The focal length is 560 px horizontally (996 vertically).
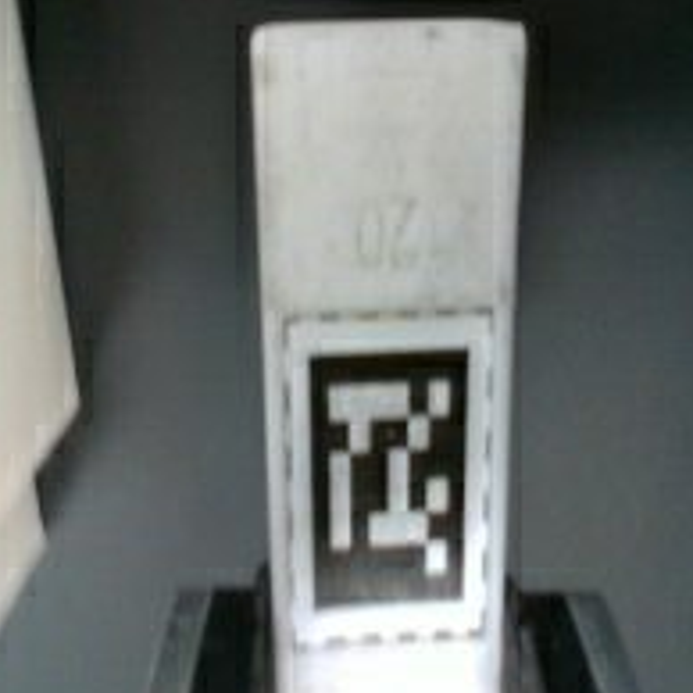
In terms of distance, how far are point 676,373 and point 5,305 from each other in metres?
0.127

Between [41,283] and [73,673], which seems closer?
[41,283]

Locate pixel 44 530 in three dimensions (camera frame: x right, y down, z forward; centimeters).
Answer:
(-7.1, 2.4, 13.4)

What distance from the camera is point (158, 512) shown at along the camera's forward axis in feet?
0.428

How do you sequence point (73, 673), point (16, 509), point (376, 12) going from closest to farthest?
point (376, 12) → point (16, 509) → point (73, 673)

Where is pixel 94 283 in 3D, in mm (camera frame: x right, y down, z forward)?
(-52, -7, 119)

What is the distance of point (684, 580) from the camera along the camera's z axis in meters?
0.124

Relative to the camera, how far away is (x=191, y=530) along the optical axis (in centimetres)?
13.1

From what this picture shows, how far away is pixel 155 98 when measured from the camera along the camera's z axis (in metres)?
0.109

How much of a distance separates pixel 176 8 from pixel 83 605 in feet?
0.276

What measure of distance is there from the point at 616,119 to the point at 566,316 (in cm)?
2.3

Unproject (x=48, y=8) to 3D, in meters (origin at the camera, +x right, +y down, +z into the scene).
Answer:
(-0.056, -0.036, 0.107)

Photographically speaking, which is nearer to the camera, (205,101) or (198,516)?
(205,101)

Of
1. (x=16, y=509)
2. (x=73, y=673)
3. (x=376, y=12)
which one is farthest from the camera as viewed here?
(x=73, y=673)

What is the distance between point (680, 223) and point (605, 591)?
0.048m

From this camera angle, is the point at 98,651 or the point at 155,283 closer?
the point at 155,283

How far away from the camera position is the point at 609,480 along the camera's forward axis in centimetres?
12.0

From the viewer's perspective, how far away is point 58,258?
11.8cm

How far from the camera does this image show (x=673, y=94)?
0.334 ft

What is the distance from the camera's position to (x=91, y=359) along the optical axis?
0.123 m

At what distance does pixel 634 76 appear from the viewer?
0.102m

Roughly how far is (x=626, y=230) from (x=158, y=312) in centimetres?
9.4

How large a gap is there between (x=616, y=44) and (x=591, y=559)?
62 millimetres
